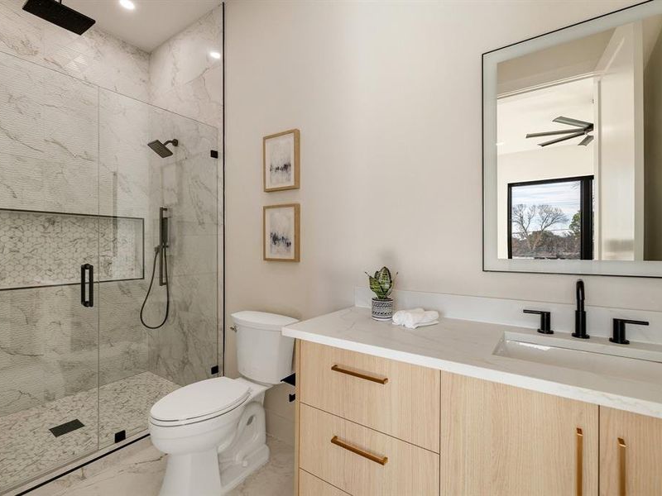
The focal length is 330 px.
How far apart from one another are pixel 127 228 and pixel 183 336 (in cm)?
85

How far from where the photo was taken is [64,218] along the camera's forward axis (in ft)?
6.30

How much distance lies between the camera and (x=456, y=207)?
4.58 ft

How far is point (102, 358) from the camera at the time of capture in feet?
6.75

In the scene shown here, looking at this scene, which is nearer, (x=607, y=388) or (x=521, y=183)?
(x=607, y=388)

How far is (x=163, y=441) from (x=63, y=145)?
172 centimetres

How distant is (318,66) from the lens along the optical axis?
1814 millimetres

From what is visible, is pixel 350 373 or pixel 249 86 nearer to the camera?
pixel 350 373

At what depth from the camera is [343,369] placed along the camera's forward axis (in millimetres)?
1093

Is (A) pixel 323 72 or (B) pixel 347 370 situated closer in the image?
(B) pixel 347 370

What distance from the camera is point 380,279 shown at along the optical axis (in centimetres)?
142

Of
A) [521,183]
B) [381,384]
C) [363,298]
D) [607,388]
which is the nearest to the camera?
[607,388]

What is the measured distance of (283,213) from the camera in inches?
77.0

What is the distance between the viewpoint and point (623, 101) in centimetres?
110

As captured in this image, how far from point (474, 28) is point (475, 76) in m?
0.20

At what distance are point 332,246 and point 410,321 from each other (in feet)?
2.24

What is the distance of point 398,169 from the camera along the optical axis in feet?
5.09

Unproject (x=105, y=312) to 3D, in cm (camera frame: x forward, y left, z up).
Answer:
(205, 141, -41)

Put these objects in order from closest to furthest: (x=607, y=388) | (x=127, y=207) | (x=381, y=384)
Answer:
(x=607, y=388) < (x=381, y=384) < (x=127, y=207)

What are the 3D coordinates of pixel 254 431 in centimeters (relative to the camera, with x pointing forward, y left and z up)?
(183, 43, -103)

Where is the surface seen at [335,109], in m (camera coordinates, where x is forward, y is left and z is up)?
(1.75, -0.03, 0.75)

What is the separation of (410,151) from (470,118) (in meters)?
0.28

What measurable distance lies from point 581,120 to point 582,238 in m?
0.43
